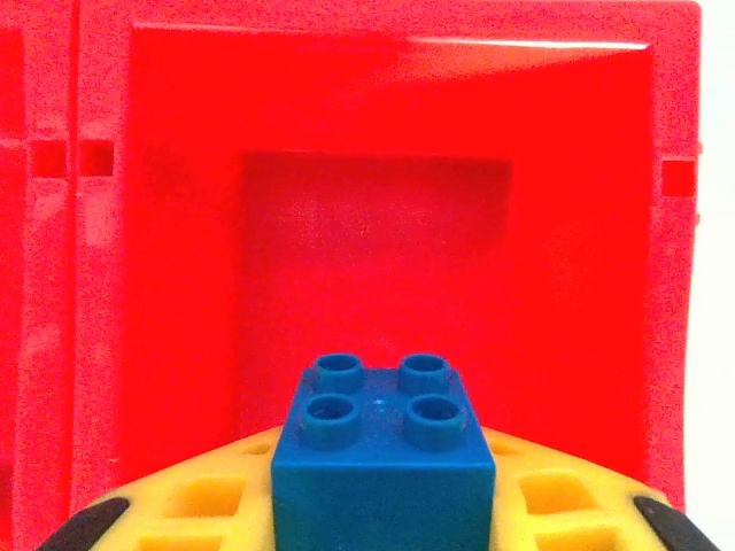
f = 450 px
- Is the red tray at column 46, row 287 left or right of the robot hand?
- Left.
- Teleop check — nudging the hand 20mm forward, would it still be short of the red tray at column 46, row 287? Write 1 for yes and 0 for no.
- 0
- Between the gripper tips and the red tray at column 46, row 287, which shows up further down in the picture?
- The gripper tips.
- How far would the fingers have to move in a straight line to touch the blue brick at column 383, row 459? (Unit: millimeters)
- 33mm.
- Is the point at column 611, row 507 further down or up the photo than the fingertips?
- Down.
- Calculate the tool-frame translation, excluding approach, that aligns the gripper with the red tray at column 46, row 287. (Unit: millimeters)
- 63mm left / 33mm up.
